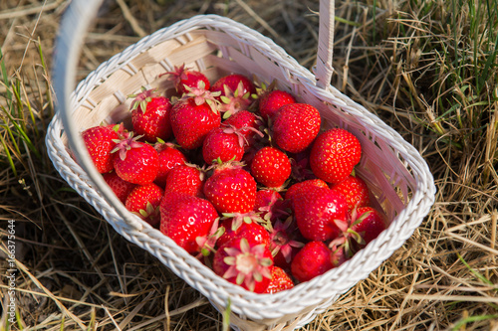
Operator: Can you estimate how wide the strawberry located at 194,117 actually is?
[1] 14 mm
[2] 29 mm
Robot: 2
